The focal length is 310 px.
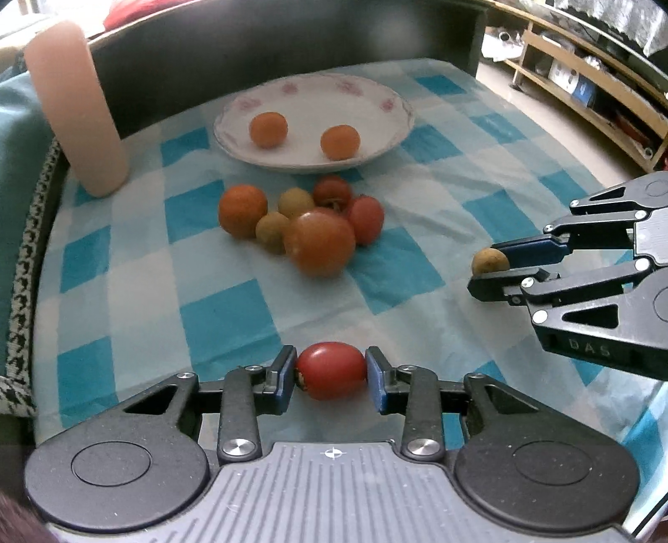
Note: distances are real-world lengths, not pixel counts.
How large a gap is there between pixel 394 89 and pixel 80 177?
0.37 metres

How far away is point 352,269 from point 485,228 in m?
0.11

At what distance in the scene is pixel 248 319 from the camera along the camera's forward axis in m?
0.18

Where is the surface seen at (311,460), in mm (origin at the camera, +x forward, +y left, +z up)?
(58, 5, -40)

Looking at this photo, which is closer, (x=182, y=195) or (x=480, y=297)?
(x=480, y=297)

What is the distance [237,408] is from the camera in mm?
78

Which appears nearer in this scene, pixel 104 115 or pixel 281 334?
pixel 281 334

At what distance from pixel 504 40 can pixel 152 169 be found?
1.54 metres

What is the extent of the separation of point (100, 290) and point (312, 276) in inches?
6.45

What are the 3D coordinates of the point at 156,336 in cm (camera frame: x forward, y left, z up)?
(17.3, 11.2, -4.0)

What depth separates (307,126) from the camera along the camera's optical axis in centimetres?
28.4

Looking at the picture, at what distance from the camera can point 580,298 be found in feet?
0.35

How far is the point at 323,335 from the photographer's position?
0.580 feet

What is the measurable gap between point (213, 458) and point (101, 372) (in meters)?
0.16

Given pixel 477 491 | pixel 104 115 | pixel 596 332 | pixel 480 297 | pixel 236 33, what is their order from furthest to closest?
pixel 236 33, pixel 104 115, pixel 480 297, pixel 596 332, pixel 477 491

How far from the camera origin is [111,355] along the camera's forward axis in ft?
0.53

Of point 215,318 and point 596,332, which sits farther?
point 215,318

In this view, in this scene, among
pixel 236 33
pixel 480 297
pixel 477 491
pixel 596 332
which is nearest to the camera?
pixel 477 491

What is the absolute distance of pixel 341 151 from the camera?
240 mm

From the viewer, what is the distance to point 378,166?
0.26 metres

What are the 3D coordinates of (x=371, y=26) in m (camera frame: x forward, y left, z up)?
(0.324, -0.050, 0.328)

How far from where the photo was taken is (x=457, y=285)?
0.635 feet

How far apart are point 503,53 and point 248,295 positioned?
1.51 meters
